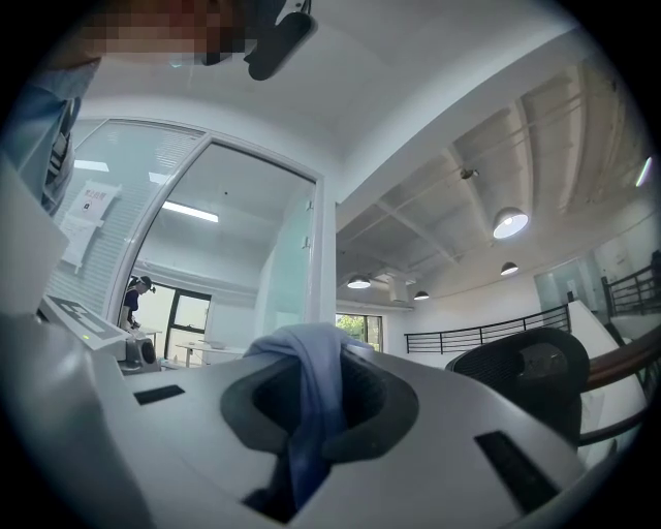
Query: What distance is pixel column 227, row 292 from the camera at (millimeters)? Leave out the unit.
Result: 3309
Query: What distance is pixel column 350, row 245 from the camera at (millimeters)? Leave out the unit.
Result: 4302
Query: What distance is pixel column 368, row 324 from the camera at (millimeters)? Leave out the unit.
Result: 5795
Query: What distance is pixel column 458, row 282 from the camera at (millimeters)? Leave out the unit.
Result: 5042
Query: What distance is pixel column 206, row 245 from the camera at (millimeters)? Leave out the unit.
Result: 3194
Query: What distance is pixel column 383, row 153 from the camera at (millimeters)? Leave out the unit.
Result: 903
